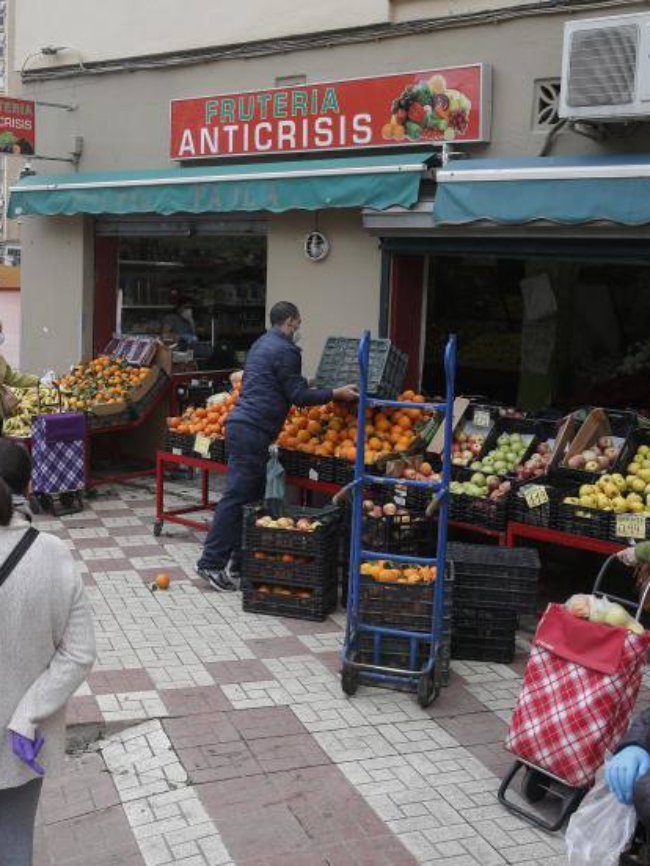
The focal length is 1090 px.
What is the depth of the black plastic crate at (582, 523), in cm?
685.9
